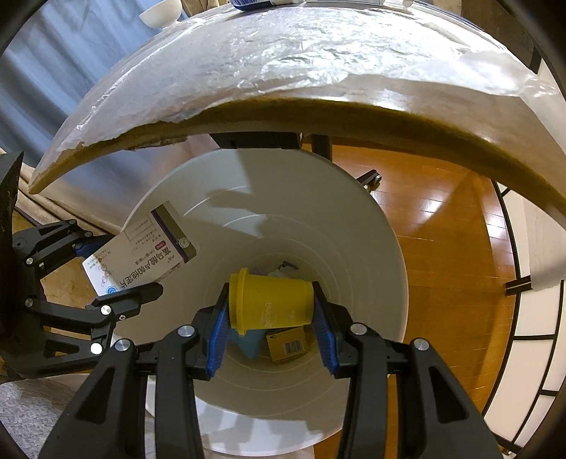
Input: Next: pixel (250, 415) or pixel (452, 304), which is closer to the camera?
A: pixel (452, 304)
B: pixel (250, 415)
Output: B: pixel (250, 415)
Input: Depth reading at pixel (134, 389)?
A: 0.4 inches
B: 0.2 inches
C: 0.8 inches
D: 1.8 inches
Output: D: 1.8 inches
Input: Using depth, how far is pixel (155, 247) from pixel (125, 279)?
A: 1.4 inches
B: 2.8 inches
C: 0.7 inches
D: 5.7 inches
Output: A: 1.4 inches
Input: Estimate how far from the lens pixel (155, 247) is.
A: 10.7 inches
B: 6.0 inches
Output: B: 6.0 inches
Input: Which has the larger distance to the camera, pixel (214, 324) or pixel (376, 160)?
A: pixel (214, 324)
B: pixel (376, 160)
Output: B: pixel (376, 160)
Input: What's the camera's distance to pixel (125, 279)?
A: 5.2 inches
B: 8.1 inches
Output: A: 5.2 inches
